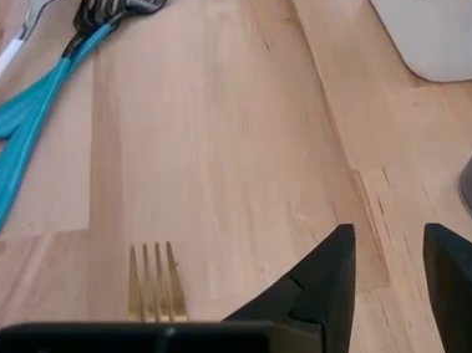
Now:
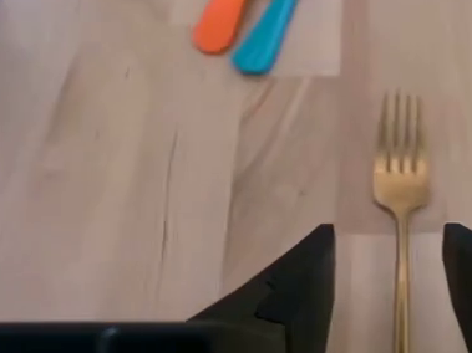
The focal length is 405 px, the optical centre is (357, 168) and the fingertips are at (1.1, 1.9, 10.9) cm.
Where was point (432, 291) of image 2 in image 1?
out of view
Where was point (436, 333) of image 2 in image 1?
out of view
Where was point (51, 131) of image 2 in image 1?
out of view
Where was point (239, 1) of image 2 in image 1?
out of view
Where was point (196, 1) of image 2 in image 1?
out of view
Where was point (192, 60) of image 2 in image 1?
out of view
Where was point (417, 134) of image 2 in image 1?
[171, 285]
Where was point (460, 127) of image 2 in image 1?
[216, 267]
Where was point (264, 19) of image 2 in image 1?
out of view
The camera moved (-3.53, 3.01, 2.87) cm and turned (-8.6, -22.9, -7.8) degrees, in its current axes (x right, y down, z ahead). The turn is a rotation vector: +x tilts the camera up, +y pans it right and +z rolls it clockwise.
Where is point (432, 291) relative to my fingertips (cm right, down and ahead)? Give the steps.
Match in image 1: out of view, so can't triangulate
Depth ≈ 15.6 cm
Right of the camera = (x − centre x) × depth ÷ focal length = (432 − 357) × 15.6 ÷ 405 = 2.9 cm
Down from the camera = (y − centre y) × depth ÷ focal length = (291 − 168) × 15.6 ÷ 405 = 4.7 cm
Offset = (right, down, depth) − fingertips = (2.9, 4.7, 15.6) − (1.1, 1.9, 10.9) = (1.8, 2.8, 4.7) cm
If I closed now, would that point be between the fingertips? no
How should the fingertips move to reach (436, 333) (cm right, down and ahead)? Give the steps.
Match in image 1: out of view, so can't triangulate
Depth ≈ 15.0 cm
Right of the camera = (x − centre x) × depth ÷ focal length = (436 − 357) × 15.0 ÷ 405 = 2.9 cm
Down from the camera = (y − centre y) × depth ÷ focal length = (333 − 168) × 15.0 ÷ 405 = 6.1 cm
Offset = (right, down, depth) − fingertips = (2.9, 6.1, 15.0) − (1.1, 1.9, 10.9) = (1.8, 4.2, 4.1) cm
If I closed now, would that point be between the fingertips? no
